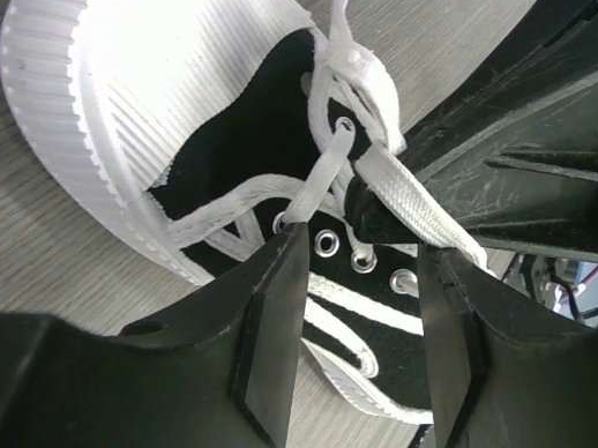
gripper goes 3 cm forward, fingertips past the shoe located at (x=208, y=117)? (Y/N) Y
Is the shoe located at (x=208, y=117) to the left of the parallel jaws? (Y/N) Y
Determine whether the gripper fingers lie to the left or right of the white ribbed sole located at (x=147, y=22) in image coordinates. right
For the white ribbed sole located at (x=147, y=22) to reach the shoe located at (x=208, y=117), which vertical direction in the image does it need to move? down
